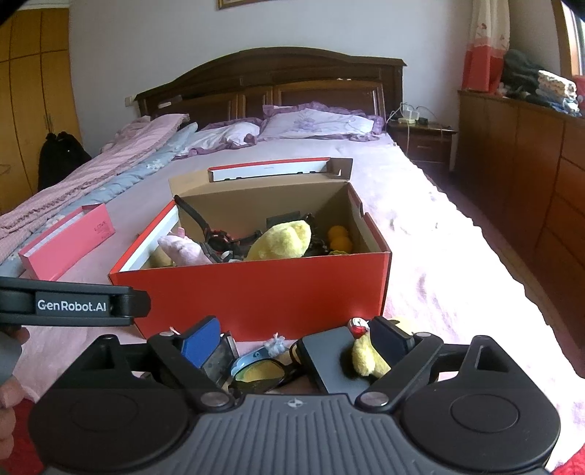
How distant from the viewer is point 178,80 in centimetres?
171.4

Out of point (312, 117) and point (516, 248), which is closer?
point (516, 248)

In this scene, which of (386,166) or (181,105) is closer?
(386,166)

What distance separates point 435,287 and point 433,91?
6.313 feet

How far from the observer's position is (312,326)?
31.6 centimetres

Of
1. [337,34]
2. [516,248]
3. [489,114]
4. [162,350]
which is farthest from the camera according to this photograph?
[337,34]

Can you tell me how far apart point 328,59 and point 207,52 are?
3.063ft

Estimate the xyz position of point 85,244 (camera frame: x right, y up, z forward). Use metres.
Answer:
(-0.557, 0.027, 0.564)

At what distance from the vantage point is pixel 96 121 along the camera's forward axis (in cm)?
193.6

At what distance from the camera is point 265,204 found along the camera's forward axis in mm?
485

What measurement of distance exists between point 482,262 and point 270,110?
169.6 centimetres

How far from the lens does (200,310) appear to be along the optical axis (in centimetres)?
30.3

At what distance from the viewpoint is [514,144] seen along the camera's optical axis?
3.375 feet

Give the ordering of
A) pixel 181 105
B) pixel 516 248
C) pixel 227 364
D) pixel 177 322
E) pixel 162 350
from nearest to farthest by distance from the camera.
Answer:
pixel 162 350, pixel 227 364, pixel 177 322, pixel 516 248, pixel 181 105

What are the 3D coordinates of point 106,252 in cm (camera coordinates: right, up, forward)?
(-47.4, 0.4, 56.8)

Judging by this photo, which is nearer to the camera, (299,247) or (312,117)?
(299,247)

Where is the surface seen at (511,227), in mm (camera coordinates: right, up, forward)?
(1183, 149, 1139)

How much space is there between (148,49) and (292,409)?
8.657 feet

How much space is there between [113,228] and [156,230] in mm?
397

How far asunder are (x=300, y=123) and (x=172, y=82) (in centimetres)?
119.2

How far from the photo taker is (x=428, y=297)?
0.365 metres

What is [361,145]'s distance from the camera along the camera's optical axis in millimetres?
1237

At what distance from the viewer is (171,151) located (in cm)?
145.4
